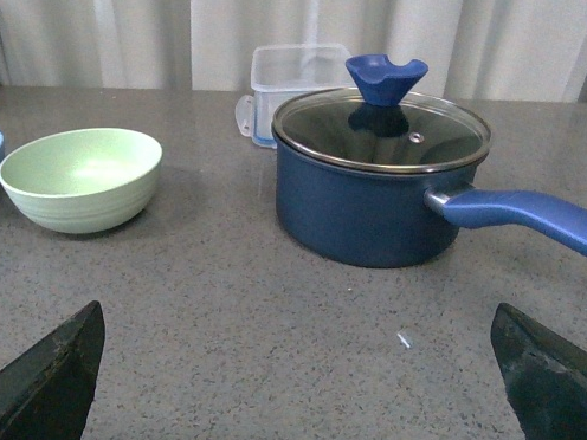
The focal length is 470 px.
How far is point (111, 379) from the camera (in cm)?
27.4
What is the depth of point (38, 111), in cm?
67.6
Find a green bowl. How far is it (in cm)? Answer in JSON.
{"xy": [81, 179], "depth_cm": 46.1}
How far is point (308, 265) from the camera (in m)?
0.366
